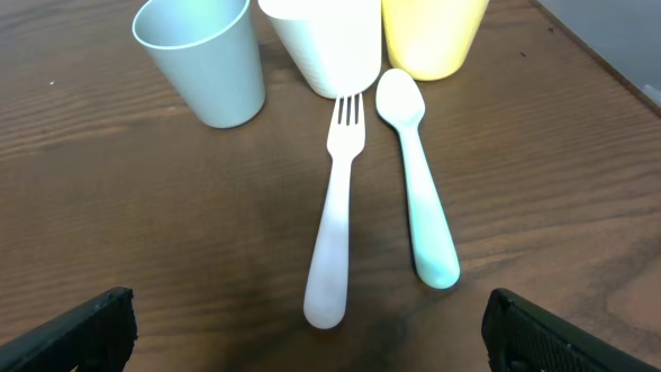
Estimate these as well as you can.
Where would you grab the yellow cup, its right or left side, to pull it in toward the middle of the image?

left

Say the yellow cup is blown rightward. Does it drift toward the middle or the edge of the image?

the edge

